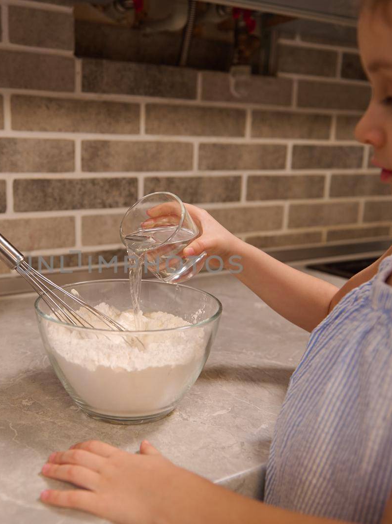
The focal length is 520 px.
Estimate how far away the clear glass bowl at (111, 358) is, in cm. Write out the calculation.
Endpoints: (35, 313), (221, 313)
True size: about 21.6 cm
Apparent size = 221 - 35 = 186 px
Depth = focal length * true size / apparent size = 520 * 21.6 / 186 = 60.4 cm
